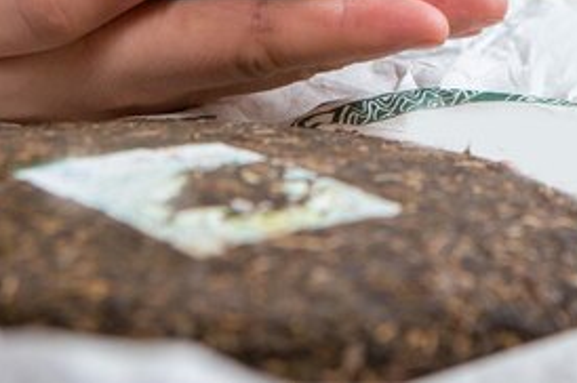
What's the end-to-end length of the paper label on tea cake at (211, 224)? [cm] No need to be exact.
9 centimeters
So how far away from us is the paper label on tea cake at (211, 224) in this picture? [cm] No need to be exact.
75 centimeters
